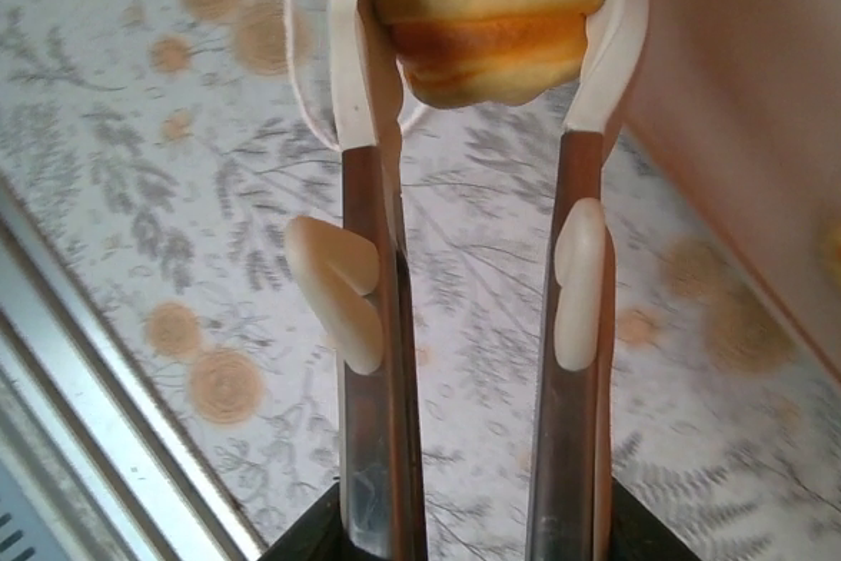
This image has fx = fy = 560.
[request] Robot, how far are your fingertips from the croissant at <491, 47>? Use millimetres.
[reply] 89 millimetres
